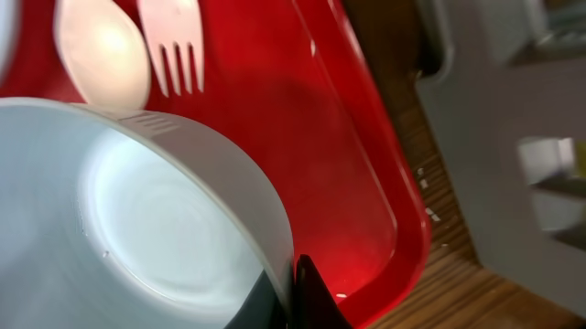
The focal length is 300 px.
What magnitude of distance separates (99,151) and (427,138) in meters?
0.175

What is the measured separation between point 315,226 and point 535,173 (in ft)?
0.373

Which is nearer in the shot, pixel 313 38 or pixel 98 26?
pixel 98 26

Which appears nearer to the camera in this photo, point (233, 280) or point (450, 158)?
point (233, 280)

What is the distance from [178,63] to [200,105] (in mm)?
22

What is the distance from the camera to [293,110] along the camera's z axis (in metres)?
0.159

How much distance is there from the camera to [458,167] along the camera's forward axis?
186mm

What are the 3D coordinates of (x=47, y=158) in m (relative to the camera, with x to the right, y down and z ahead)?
(-0.075, -0.002, 0.089)

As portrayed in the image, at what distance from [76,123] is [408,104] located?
165mm

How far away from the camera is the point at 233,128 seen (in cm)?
15.4

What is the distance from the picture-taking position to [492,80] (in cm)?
13.4

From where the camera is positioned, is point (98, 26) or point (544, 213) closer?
point (98, 26)

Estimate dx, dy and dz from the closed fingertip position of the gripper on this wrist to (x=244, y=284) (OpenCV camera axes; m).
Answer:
(-0.016, 0.007, 0.006)

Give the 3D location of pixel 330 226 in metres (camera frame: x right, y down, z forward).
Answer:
(0.022, 0.037, 0.179)

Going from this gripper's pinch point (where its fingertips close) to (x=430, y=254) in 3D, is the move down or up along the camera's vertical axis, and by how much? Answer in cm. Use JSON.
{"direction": "down", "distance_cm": 2.9}

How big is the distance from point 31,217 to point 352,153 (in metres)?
0.143

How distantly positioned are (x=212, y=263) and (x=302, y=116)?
0.299ft

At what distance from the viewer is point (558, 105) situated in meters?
0.114

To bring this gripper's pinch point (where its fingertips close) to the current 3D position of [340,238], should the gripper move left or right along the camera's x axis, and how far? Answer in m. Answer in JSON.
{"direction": "right", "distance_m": 0.030}

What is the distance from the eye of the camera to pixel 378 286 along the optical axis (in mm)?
186

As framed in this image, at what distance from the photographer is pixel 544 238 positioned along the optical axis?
0.157 metres

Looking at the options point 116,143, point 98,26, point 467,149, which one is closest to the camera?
point 116,143

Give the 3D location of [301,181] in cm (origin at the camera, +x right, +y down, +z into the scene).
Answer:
(0.5, 0.9, 16.9)

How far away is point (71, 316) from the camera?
9.8cm

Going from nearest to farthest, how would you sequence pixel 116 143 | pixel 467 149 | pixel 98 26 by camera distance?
pixel 116 143
pixel 98 26
pixel 467 149

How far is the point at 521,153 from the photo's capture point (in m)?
0.141

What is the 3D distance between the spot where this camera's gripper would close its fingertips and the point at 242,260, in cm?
1.7
